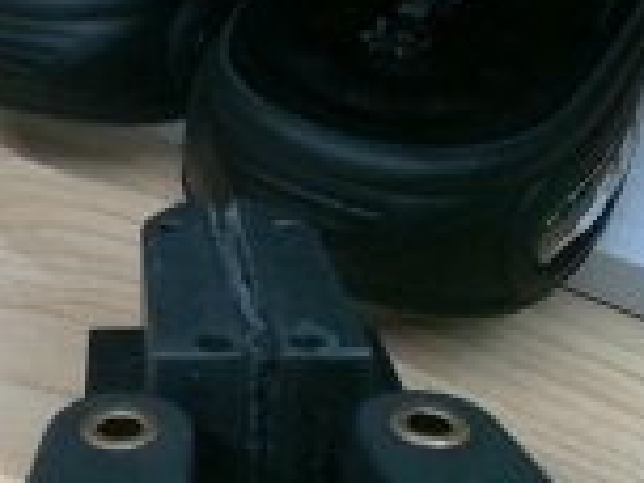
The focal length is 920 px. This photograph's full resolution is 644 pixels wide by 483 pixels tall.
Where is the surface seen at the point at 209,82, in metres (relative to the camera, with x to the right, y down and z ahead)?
(-0.019, -0.026, 0.151)

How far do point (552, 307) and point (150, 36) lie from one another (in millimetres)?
89

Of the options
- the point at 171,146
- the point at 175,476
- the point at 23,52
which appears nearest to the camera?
the point at 175,476

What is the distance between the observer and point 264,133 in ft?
0.46

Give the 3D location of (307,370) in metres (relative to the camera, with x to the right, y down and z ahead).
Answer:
(-0.002, 0.010, 0.074)

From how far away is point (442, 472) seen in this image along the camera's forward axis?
0.07 meters

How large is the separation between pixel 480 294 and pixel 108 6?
8.2 cm

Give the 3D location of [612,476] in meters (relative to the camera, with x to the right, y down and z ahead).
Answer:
(0.045, 0.037, 0.159)

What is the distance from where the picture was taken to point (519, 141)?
13.7 cm

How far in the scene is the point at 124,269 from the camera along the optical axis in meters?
0.18

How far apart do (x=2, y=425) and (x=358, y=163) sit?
0.08 meters

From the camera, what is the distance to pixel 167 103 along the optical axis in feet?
0.58

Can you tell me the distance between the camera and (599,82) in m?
0.15

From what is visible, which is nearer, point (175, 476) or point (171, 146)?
point (175, 476)

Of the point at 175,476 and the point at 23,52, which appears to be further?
the point at 23,52

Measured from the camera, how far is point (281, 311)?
79mm

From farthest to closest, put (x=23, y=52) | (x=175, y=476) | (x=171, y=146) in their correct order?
(x=171, y=146) > (x=23, y=52) > (x=175, y=476)

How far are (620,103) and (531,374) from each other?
0.161 ft

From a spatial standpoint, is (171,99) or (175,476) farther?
(171,99)

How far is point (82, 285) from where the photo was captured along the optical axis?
0.18m

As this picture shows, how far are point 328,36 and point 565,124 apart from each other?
4.0cm

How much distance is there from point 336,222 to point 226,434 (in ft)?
0.22

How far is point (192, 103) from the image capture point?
15.4cm
